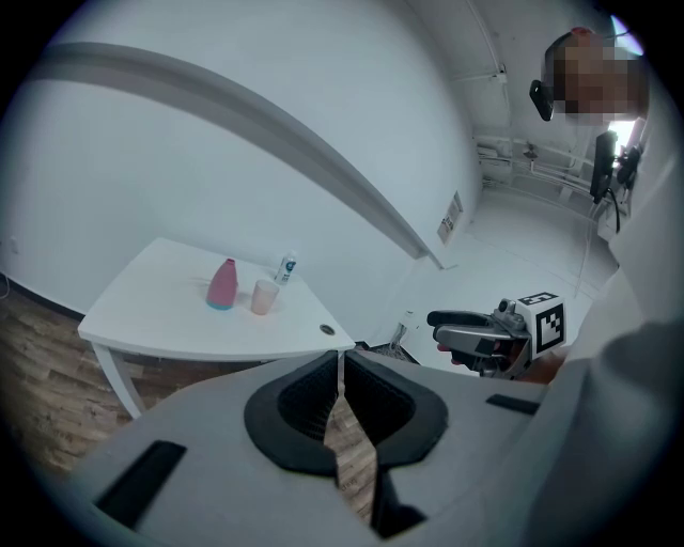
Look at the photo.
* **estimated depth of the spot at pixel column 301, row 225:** 920 mm
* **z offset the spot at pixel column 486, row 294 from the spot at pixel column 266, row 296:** 1244 mm
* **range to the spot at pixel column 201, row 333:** 305 mm
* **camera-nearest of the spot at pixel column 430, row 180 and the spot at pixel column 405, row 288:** the spot at pixel column 430, row 180
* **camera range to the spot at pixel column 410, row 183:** 1047 mm
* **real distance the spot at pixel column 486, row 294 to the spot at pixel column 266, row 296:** 2507 mm
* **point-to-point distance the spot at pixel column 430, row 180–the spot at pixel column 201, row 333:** 1669 mm
